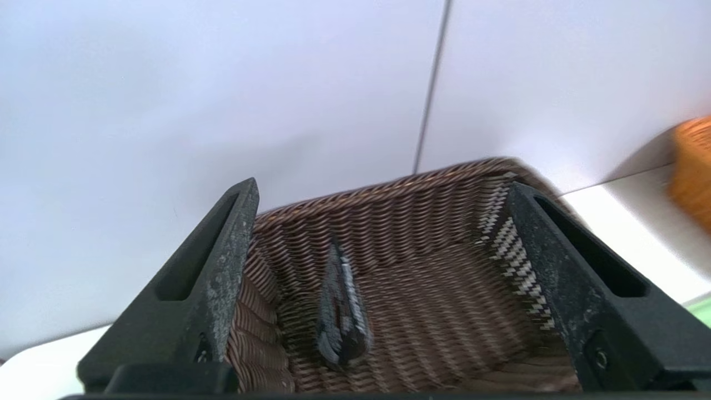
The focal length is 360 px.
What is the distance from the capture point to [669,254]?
0.40m

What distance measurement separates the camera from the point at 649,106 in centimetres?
37.5

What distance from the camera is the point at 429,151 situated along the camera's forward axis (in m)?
0.31

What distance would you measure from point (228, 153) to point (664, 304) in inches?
9.31

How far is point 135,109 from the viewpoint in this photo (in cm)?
20.5

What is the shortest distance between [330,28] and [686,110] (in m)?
0.44

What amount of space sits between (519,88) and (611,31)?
0.08 metres

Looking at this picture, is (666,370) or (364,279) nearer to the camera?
(666,370)

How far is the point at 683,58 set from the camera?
332 millimetres

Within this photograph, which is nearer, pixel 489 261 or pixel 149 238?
pixel 149 238

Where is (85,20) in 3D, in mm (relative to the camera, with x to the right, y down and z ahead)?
(-127, -86, 167)

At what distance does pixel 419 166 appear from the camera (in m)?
0.32

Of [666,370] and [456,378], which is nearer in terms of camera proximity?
[666,370]

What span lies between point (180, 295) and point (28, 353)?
38.0cm

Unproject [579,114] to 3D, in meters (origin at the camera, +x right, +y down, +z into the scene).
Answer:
(0.217, -0.086, 0.344)

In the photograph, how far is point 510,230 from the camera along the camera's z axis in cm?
35.1

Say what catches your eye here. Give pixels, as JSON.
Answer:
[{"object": "black tube", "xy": [340, 311]}]

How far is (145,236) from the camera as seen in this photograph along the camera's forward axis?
0.28 metres
